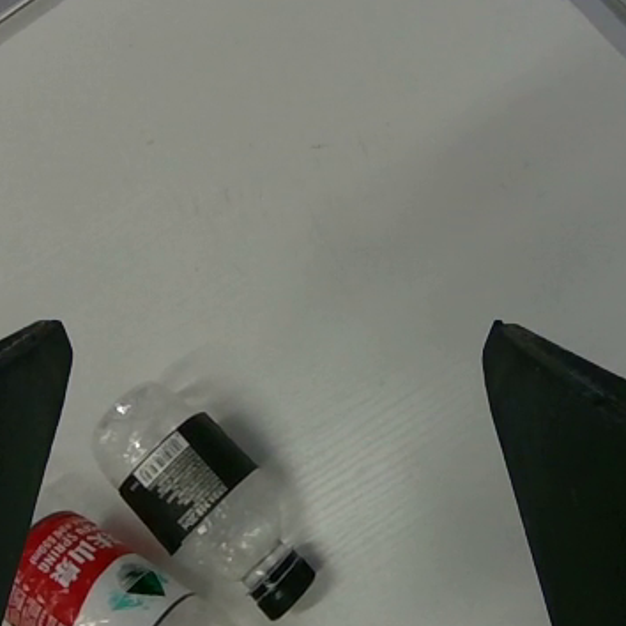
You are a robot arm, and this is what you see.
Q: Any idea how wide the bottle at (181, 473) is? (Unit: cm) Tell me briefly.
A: A grasp on the bottle at (181, 473) requires a jaw opening of about 5.9 cm.
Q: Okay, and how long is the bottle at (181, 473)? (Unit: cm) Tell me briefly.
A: Based on the photo, the length of the bottle at (181, 473) is estimated at 13.3 cm.
